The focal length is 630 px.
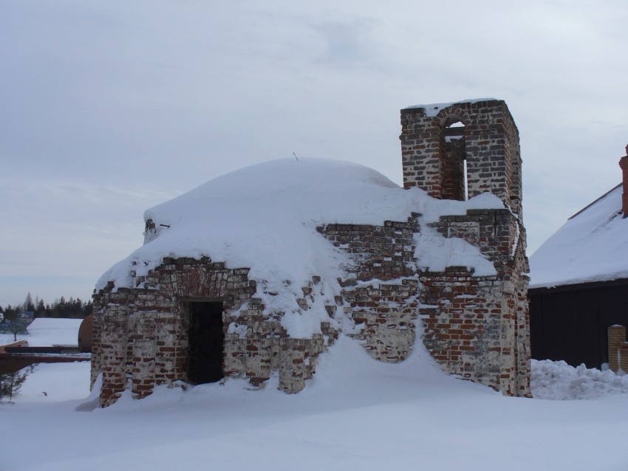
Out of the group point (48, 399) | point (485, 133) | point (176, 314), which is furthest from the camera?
point (48, 399)

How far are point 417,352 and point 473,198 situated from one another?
2.41 metres

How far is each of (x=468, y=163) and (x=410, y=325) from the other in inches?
107

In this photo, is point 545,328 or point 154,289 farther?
point 545,328

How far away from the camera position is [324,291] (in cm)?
830

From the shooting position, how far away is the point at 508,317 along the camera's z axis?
28.0 feet

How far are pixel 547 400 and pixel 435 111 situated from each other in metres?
4.48

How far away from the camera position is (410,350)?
8555mm

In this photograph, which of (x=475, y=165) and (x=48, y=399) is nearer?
(x=475, y=165)

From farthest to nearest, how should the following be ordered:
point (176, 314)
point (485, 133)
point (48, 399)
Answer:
point (48, 399)
point (485, 133)
point (176, 314)

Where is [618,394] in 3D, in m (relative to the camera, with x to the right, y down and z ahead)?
(4.87, 2.55, 10.12)

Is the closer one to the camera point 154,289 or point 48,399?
point 154,289

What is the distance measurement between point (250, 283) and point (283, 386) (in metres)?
1.31

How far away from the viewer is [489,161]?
9.45 metres

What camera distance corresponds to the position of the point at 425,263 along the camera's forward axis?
28.9ft

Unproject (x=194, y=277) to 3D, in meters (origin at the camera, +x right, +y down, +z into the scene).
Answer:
(-1.50, 0.53, 7.95)

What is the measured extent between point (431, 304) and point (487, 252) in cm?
107

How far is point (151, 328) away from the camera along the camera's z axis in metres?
8.04

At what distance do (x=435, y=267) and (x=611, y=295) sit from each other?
7879 mm

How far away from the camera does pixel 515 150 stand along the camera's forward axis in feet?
35.0

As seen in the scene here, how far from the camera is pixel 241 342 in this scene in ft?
25.0

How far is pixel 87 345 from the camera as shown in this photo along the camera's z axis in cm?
2331

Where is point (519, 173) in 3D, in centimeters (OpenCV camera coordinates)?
(348, -104, 1068)
